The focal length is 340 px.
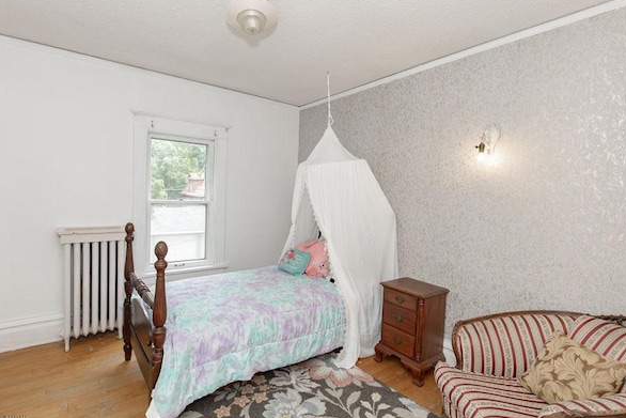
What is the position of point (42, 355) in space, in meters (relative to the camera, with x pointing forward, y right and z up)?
(2.89, -2.35, -1.27)

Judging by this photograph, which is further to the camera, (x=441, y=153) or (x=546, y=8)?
(x=441, y=153)

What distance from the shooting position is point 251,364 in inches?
94.5

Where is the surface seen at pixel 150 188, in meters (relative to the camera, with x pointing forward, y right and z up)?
(3.62, -1.77, 0.22)

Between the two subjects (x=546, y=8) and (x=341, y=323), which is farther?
(x=341, y=323)

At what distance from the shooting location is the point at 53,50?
298cm

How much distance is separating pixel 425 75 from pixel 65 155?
3.47 metres

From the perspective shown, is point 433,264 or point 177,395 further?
point 433,264

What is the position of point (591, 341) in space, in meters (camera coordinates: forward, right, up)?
(1.94, 1.56, -0.74)

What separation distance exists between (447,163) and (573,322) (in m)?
1.49

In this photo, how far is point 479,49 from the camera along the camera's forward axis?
9.11 feet

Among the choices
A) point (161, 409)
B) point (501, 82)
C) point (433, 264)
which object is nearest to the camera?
point (161, 409)

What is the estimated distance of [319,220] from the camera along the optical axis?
3.11 m

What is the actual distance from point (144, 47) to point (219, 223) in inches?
79.1

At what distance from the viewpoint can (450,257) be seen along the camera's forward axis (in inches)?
118

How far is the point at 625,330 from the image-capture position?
1.91 metres

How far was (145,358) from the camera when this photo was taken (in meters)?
2.28

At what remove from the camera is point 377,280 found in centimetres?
331

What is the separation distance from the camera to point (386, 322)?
3.02 m

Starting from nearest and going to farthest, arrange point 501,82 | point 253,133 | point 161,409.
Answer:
point 161,409
point 501,82
point 253,133

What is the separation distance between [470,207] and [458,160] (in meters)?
0.42

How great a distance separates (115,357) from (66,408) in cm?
70

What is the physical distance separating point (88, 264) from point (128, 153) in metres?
1.15
